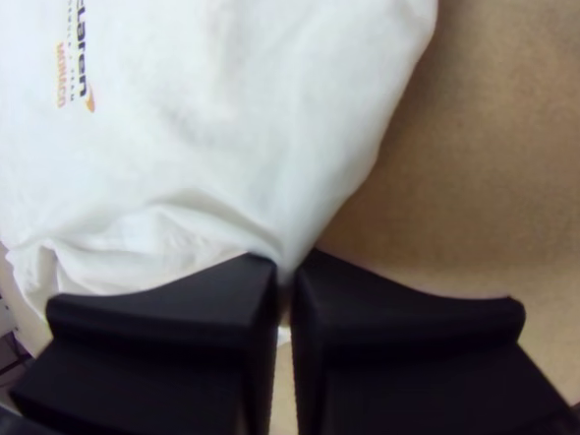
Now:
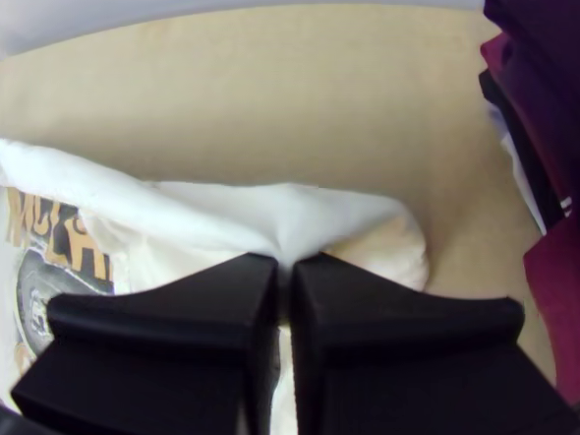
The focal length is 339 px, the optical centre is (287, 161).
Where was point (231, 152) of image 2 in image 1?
out of view
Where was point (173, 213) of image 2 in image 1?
moved
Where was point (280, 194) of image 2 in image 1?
moved
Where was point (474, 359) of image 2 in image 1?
on the gripper
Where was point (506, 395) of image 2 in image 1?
on the gripper
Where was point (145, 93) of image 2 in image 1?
out of view
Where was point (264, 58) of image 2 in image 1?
out of view
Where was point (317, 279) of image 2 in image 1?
on the gripper
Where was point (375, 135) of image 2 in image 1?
out of view
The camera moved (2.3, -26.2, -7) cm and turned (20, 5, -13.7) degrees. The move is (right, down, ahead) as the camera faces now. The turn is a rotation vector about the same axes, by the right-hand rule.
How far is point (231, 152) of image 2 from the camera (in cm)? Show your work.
In image 1: out of view, so can't triangulate
Estimated depth ≈ 24.3 cm
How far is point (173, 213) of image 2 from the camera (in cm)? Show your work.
In image 1: it moved, so can't triangulate
Estimated depth ≈ 12.1 cm
